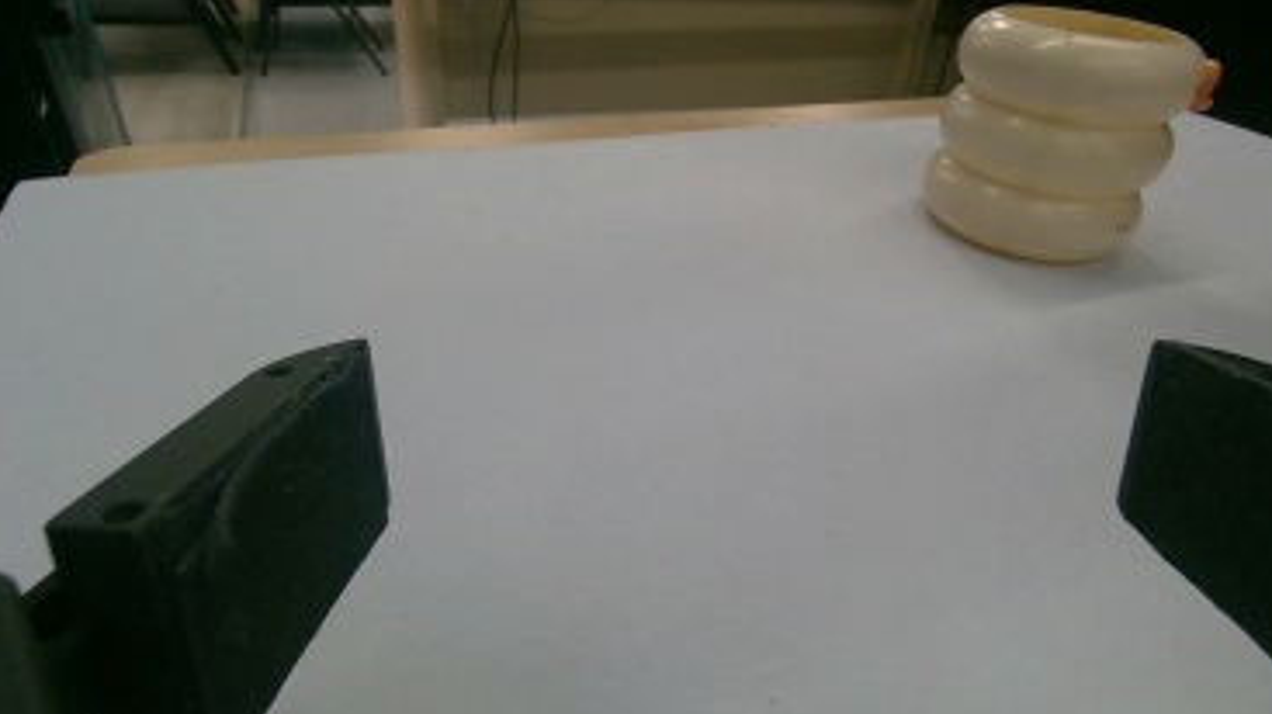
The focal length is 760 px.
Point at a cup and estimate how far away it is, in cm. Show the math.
Location: (1083, 77)
Edge pixels: (947, 104), (1165, 161)
Size in pixels = √((1165 - 947)² + (161 - 104)²) = 225 px
Actual size ≈ 9.7 cm
Distance from the camera = focal length × actual size / size in pixels = 760 × 9.7 / 225 = 32.8 cm
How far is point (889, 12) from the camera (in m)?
1.779
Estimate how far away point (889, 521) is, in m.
0.208
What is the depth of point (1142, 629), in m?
0.184
